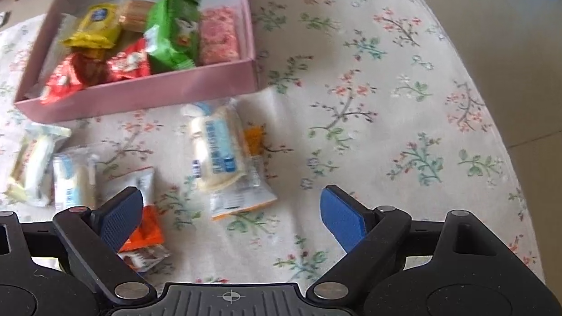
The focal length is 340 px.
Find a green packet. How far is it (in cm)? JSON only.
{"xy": [172, 22], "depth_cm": 30.3}
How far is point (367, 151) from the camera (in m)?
0.255
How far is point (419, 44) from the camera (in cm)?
30.0
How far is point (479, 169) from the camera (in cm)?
21.9
